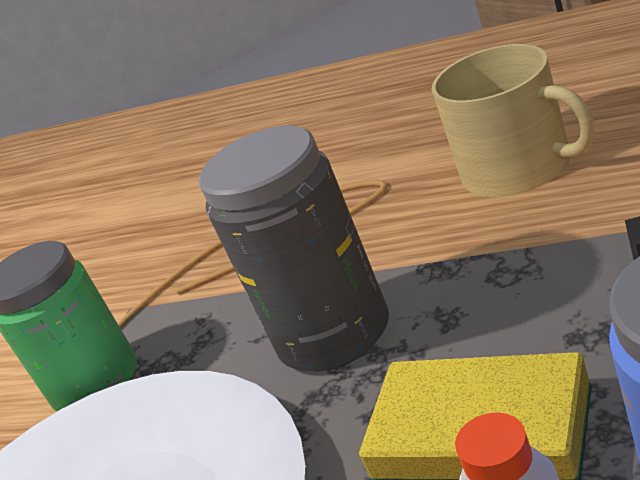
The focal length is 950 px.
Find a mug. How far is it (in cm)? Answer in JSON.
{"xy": [510, 122], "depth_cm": 68.7}
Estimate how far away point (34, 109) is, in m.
3.62
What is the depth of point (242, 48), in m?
3.87
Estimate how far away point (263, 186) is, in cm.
54.8
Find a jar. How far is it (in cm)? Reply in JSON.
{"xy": [61, 325], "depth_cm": 64.0}
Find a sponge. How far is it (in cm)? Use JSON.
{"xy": [468, 391], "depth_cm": 52.2}
